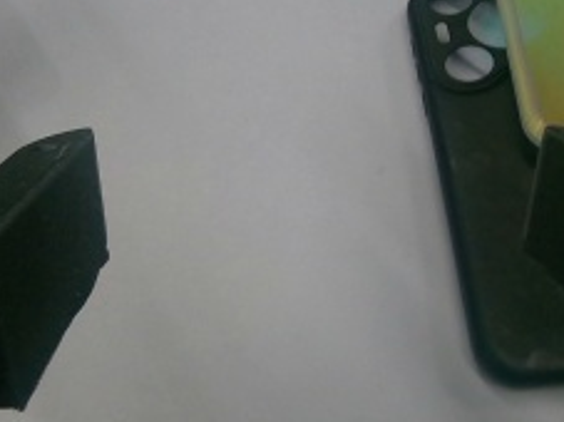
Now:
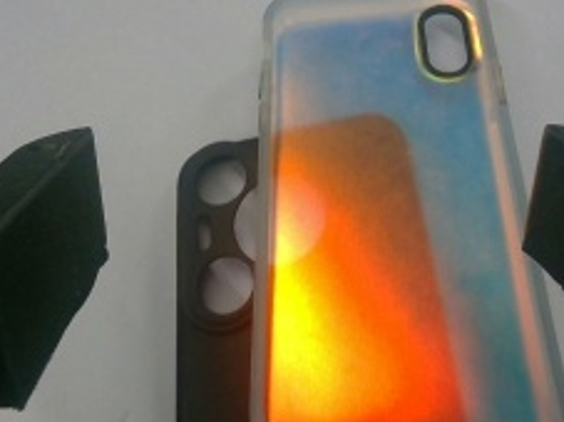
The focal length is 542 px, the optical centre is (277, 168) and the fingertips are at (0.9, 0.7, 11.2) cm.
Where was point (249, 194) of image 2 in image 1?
[478, 6]
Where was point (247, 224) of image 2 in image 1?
[481, 24]
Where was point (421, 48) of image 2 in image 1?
out of view
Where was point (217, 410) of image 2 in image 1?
[476, 139]
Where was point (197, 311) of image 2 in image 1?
[446, 79]
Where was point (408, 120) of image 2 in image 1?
out of view
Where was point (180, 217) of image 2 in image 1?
[418, 24]
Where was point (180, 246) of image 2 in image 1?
[420, 43]
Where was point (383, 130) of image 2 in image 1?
out of view
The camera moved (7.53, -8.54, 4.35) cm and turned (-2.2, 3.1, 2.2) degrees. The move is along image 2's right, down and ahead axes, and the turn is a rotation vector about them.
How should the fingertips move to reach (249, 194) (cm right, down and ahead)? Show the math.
Match in image 1: (478, 6)
Lens distortion: small
Corrected for the turn = (478, 6) rotated by (2.2, -3.1, -2.2) degrees = (441, -21)
Disparity in y = -21 − 194 = -215 px
Pixels from centre = -21 − 168 = -189 px
Depth = (focal length × move down − pixels from centre × move ahead) / disparity = (542 × (-8.54) − (-189) × 4.35) / (-215) = (-4628.68 − (-822.15)) / (-215) = -3806.53 / (-215) = 17.7 cm
Right of the camera = (x − centre x) × depth / focal length = (249 − 277) × 17.7 / 542 = -0.9 cm
Down from the camera = (y − centre y) × depth / focal length = (194 − 168) × 17.7 / 542 = 0.8 cm
From the fingertips = (right, down, depth) − fingertips = (-0.9, 0.8, 17.7) − (0.9, 0.7, 11.2) = (-1.8, 0.1, 6.5) cm
Would closing now pinch that exact spot? no
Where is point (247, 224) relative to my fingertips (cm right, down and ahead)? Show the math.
Match in image 1: (481, 24)
Lens distortion: small
Corrected for the turn = (481, 24) rotated by (2.2, -3.1, -2.2) degrees = (444, -3)
Disparity in y = -3 − 224 = -227 px
Pixels from centre = -3 − 168 = -171 px
Depth = (focal length × move down − pixels from centre × move ahead) / disparity = (542 × (-8.54) − (-171) × 4.35) / (-227) = (-4628.68 − (-743.85)) / (-227) = -3884.83 / (-227) = 17.1 cm
Right of the camera = (x − centre x) × depth / focal length = (247 − 277) × 17.1 / 542 = -0.9 cm
Down from the camera = (y − centre y) × depth / focal length = (224 − 168) × 17.1 / 542 = 1.8 cm
From the fingertips = (right, down, depth) − fingertips = (-0.9, 1.8, 17.1) − (0.9, 0.7, 11.2) = (-1.8, 1.1, 5.9) cm
Would closing now pinch that exact spot? no
